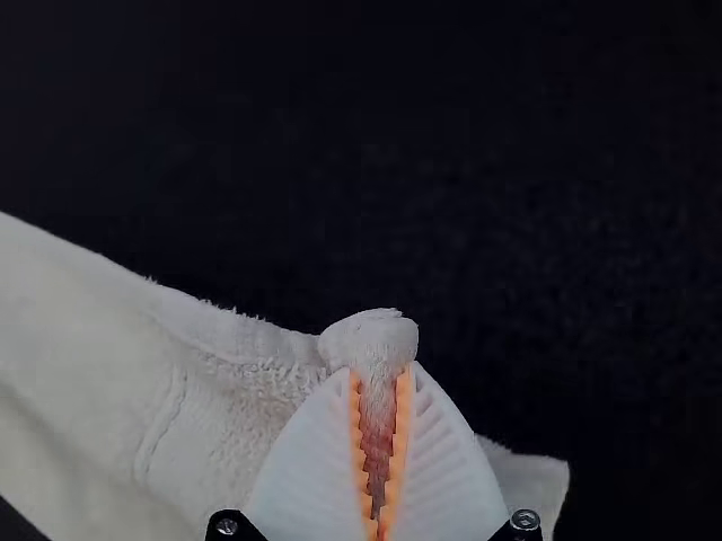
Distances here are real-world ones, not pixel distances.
From pixel (408, 290) to pixel (384, 29) it is 13.1 centimetres.
The z-distance from the camera to pixel (348, 266) is 23.8 centimetres.
From the look of it, pixel (595, 380) is 19.2 centimetres from the camera.
Of pixel (421, 282) and pixel (384, 29), the camera is farther from pixel (384, 29).
The actual distance between pixel (421, 282) and pixel (348, 266) is close to 3.0 centimetres.
A string stretched from pixel (607, 225) to pixel (218, 19) would measure 24.8 centimetres.
